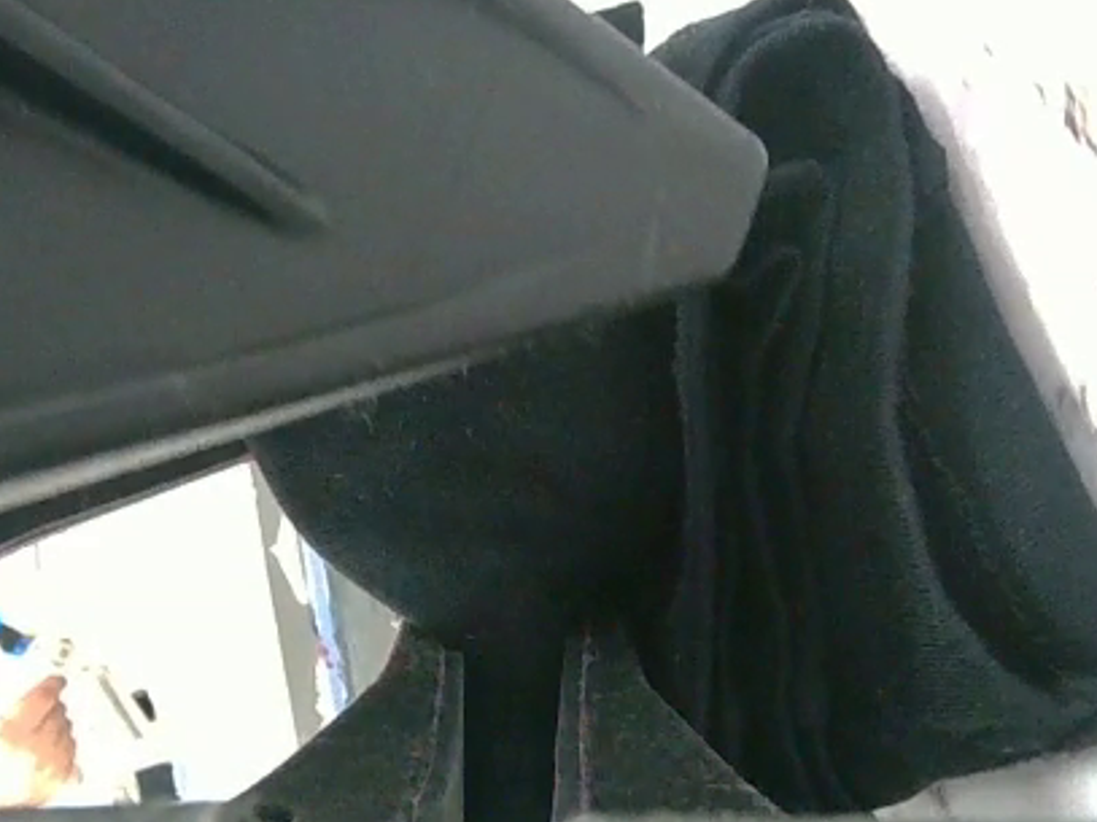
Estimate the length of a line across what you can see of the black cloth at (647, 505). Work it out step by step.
Physical size ≈ 6.9 cm
Opposite edges: (413, 619), (1005, 332)
Size in the image = √((1005 − 413)² + (619 − 332)²) = 658 px
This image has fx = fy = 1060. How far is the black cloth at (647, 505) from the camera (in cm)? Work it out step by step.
Distance from the camera = focal length × physical size / size in the image = 1060 × 6.9 / 658 = 11.1 cm
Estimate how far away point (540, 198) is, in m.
0.074
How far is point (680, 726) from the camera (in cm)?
9.4
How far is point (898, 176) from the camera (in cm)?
10.4
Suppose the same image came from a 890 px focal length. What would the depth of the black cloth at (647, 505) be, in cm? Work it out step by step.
Distance from the camera = focal length × physical size / size in the image = 890 × 6.9 / 658 = 9.3 cm
